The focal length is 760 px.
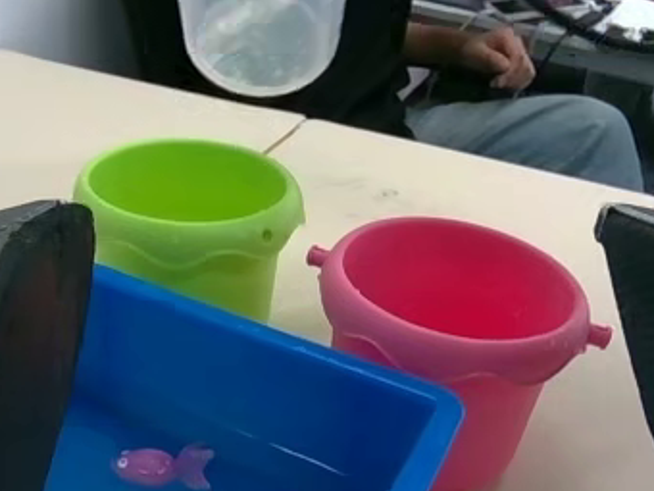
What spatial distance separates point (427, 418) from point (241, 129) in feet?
1.67

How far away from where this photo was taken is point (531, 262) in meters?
0.35

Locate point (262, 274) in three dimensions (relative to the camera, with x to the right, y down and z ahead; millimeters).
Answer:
(-31, 14, 365)

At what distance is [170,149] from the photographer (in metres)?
0.42

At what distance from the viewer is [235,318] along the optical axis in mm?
306

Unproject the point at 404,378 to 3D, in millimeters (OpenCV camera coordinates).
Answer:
(28, 49, 278)

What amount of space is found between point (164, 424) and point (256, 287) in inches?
3.10

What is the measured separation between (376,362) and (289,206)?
0.334 ft

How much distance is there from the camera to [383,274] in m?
0.36

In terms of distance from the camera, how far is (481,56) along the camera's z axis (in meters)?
1.19

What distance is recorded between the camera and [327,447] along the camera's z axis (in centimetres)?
29.5

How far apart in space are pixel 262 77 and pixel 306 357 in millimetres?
173

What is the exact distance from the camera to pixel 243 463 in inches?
12.34

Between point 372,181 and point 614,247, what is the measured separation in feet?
1.82

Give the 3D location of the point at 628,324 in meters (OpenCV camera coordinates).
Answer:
(0.037, 0.010, 0.093)

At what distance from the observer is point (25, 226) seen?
0.248 feet

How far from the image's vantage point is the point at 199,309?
0.31m
